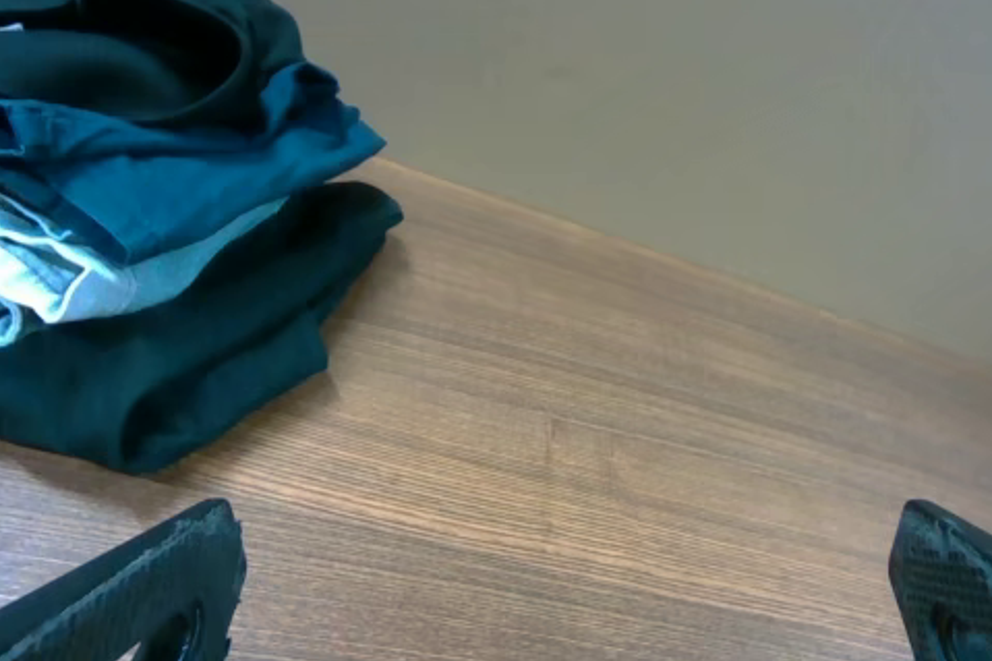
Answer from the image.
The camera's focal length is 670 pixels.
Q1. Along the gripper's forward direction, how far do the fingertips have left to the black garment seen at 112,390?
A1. 5.2 inches

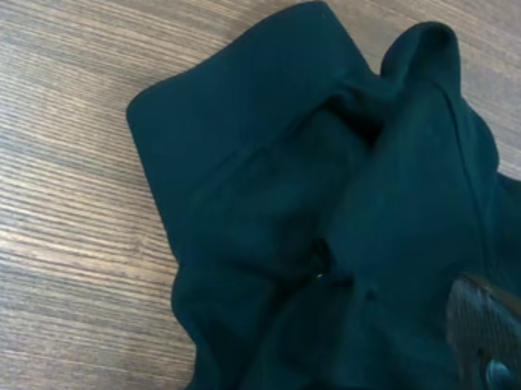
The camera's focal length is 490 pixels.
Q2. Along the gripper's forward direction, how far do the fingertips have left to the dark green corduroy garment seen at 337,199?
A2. 5.1 inches

